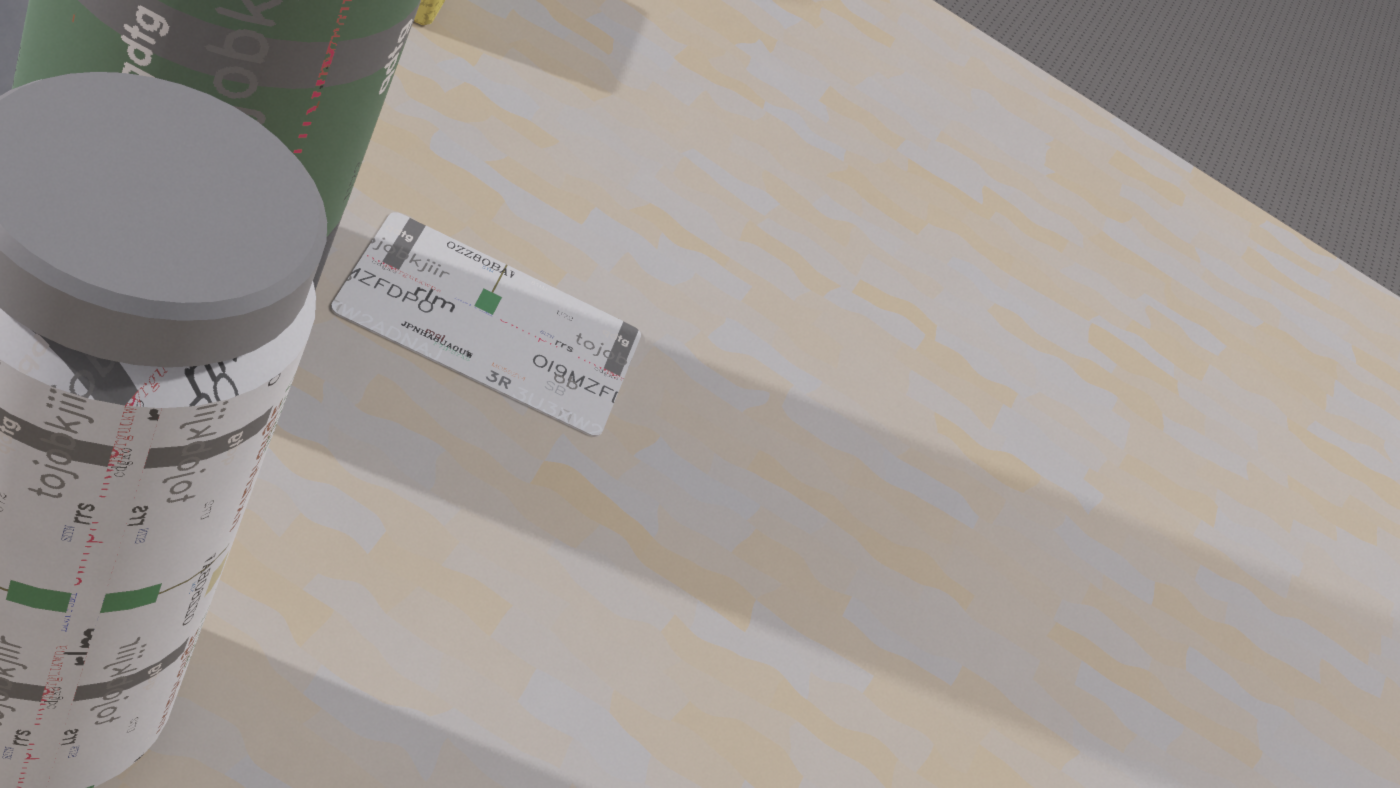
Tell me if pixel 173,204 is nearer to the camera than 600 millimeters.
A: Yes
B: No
A

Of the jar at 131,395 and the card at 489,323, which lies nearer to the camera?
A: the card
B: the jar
B

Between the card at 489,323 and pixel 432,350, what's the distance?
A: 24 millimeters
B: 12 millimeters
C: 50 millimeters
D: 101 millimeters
A

